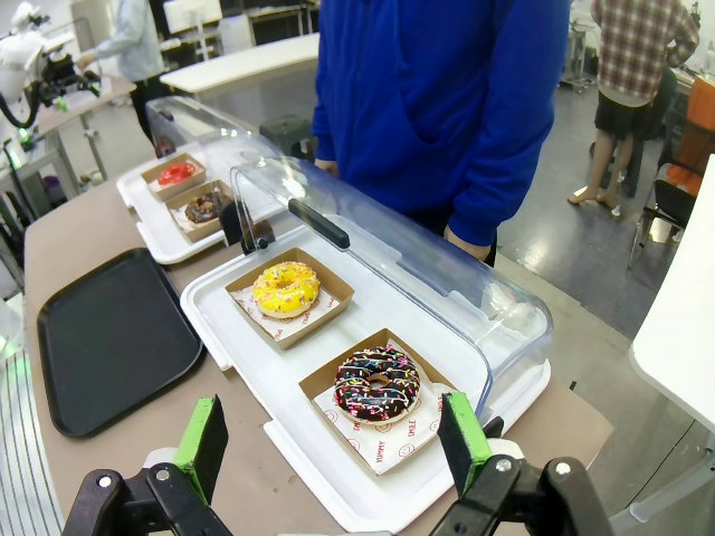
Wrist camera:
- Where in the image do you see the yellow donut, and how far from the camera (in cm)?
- x=287, y=288, 54.9 cm
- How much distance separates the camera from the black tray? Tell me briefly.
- Somewhere near 54.6 cm.
